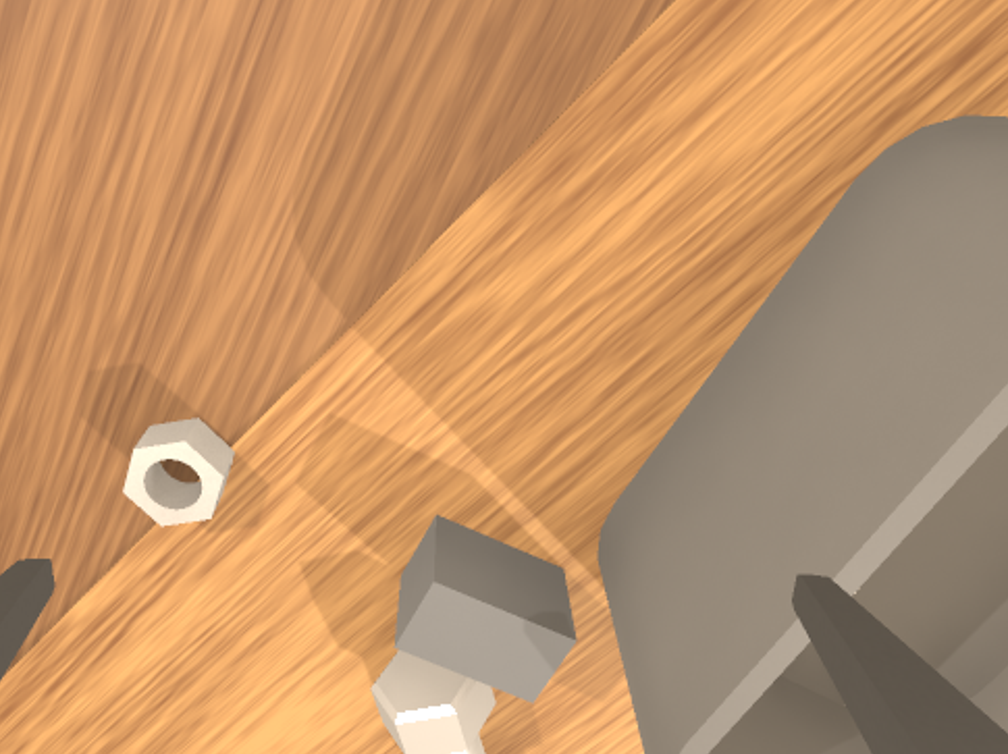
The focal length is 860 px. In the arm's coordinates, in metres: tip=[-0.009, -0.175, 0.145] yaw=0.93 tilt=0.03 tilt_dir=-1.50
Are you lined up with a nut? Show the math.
Nut: at (171, 491)
Spot straight below the gripper: (439, 287)
Gap right in the image ≈ -0.076 m
Gap up in the image ≈ -0.063 m
Image right, in the arm's axes = (cos(yaw), sin(yaw)) = (cos(0.93), sin(0.93)) = (0.598, 0.802)
Image up, in the arm's axes = (-sin(yaw), cos(yaw)) = (-0.802, 0.598)
Move = gap right × image right + gap up × image up = -0.076 × (0.598, 0.802) + (-0.063) × (-0.802, 0.598) = (0.005, -0.099) m
New position = tip + move = (-0.009, -0.175) + (0.005, -0.099) = (-0.004, -0.274) m
Distance to move = √(0.005² + (-0.099)²) = 0.099 m
Lined up (within 0.02 m)? 0.099 ≥ 0.02, so no
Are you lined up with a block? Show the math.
Block: at (485, 609)
Spot straight below the gripper: (439, 287)
Gap right in the image ≈ 0.015 m
Gap up in the image ≈ -0.080 m
Image right, in the arm's axes = (cos(yaw), sin(yaw)) = (cos(0.93), sin(0.93)) = (0.598, 0.802)
Image up, in the arm's axes = (-sin(yaw), cos(yaw)) = (-0.802, 0.598)
Move = gap right × image right + gap up × image up = 0.015 × (0.598, 0.802) + (-0.080) × (-0.802, 0.598) = (0.073, -0.036) m
New position = tip + move = (-0.009, -0.175) + (0.073, -0.036) = (0.064, -0.211) m
Distance to move = √(0.073² + (-0.036)²) = 0.081 m
Lined up (within 0.02 m)? 0.081 ≥ 0.02, so no
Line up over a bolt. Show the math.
Bolt: at (439, 728)
Spot straight below the gripper: (439, 287)
Gap right in the image ≈ 0.004 m
Gap up in the image ≈ -0.123 m
Image right, in the arm's axes = (cos(yaw), sin(yaw)) = (cos(0.93), sin(0.93)) = (0.598, 0.802)
Image up, in the arm's axes = (-sin(yaw), cos(yaw)) = (-0.802, 0.598)
Move = gap right × image right + gap up × image up = 0.004 × (0.598, 0.802) + (-0.123) × (-0.802, 0.598) = (0.101, -0.070) m
New position = tip + move = (-0.009, -0.175) + (0.101, -0.070) = (0.092, -0.245) m
Distance to move = √(0.101² + (-0.070)²) = 0.123 m
Already lined up (within 0.02 m)? 0.123 ≥ 0.02, so no
